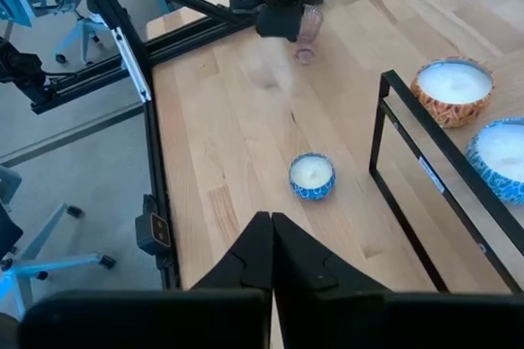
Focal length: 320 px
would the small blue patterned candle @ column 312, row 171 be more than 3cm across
Yes
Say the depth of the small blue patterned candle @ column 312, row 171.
43.2cm
